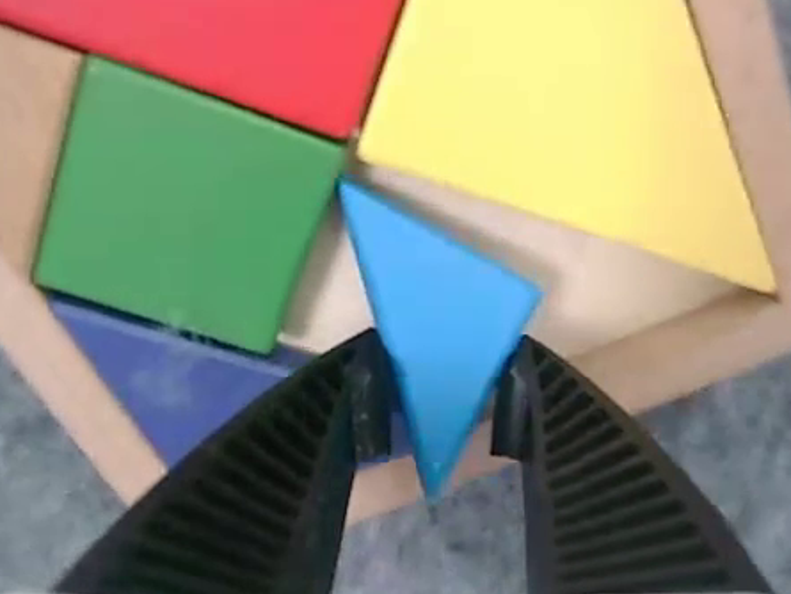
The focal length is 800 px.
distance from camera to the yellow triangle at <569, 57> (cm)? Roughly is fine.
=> 11 cm from the camera.
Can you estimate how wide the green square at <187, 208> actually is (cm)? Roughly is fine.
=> roughly 4 cm
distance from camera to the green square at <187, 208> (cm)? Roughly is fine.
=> It's roughly 12 cm from the lens.
